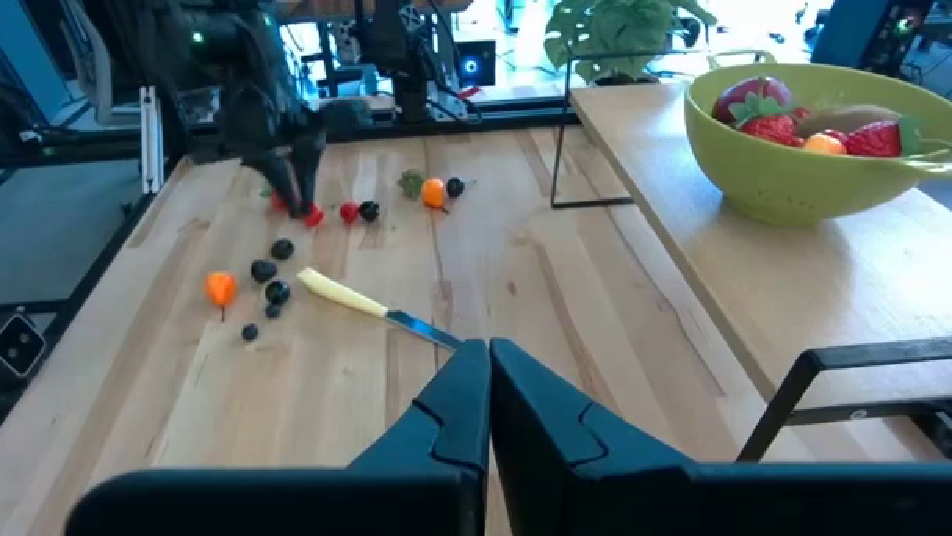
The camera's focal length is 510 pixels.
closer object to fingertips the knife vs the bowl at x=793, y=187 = bowl
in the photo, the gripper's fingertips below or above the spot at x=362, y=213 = below
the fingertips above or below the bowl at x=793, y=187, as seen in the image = below
